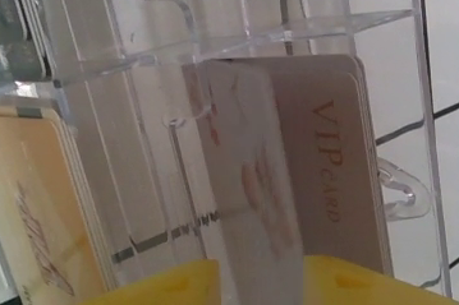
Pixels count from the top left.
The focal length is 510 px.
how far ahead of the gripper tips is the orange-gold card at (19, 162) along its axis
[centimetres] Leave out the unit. 4.5
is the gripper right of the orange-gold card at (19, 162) Yep
